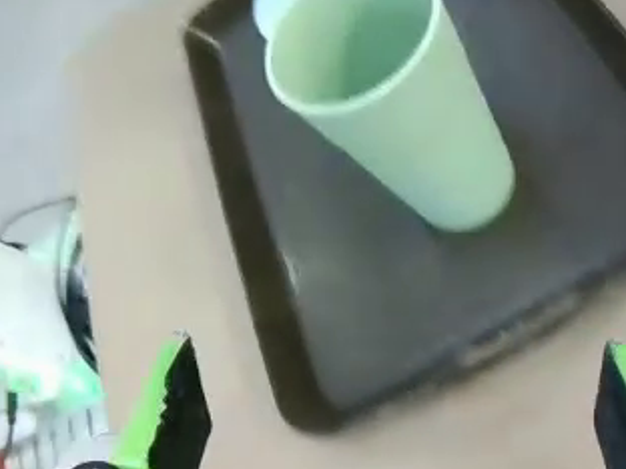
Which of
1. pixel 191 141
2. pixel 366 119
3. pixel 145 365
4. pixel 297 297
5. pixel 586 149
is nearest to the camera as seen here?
pixel 366 119

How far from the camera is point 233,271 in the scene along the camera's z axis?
1.659ft

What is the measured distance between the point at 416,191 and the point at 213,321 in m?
0.19

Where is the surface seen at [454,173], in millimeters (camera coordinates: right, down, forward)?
(71, -30, 361)

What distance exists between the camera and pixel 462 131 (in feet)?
1.11

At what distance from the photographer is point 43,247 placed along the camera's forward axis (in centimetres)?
80.0

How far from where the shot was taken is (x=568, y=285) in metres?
0.38

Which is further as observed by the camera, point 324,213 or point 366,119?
point 324,213

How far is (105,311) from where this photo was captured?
55.8 cm

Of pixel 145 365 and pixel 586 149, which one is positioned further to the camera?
pixel 145 365

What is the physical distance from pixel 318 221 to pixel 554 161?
0.16 metres

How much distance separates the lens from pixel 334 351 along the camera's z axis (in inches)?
17.25

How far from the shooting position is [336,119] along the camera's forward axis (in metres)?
0.30

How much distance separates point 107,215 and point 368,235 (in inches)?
9.89

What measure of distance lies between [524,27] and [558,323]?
0.20 metres

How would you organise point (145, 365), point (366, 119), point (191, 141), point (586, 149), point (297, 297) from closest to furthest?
1. point (366, 119)
2. point (586, 149)
3. point (297, 297)
4. point (145, 365)
5. point (191, 141)

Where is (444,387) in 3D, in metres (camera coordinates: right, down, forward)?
(0.072, 0.087, 0.397)

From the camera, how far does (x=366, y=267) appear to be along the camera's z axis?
0.45 meters

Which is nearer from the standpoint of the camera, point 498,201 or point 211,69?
point 498,201

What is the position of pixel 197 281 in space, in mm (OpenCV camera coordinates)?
(-83, 34, 520)

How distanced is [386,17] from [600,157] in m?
0.15

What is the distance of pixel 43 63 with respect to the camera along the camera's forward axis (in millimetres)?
2460

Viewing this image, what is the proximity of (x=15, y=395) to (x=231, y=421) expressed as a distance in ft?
1.23
